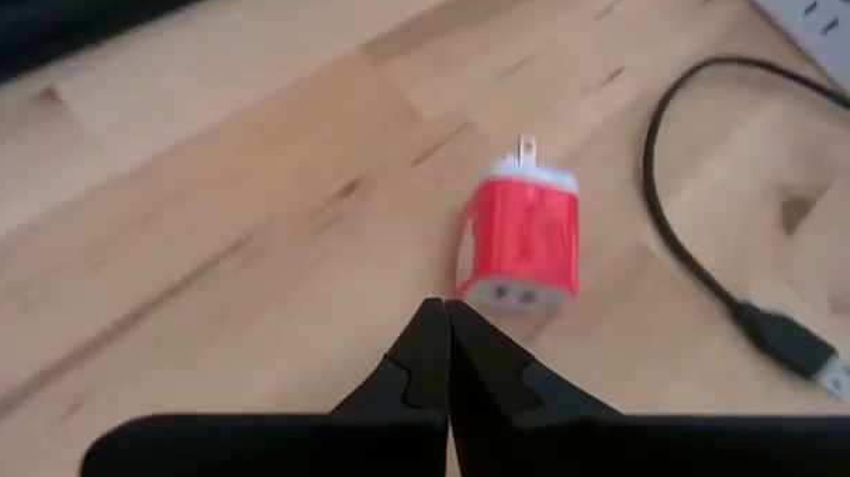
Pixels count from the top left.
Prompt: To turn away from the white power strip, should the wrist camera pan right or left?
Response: left

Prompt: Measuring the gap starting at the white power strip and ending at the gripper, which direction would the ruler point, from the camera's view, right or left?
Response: left

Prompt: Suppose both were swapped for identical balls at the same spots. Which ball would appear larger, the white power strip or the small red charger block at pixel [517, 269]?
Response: the small red charger block

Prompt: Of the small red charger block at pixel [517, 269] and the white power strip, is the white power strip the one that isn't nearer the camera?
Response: yes

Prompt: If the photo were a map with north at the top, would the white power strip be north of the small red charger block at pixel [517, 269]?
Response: yes

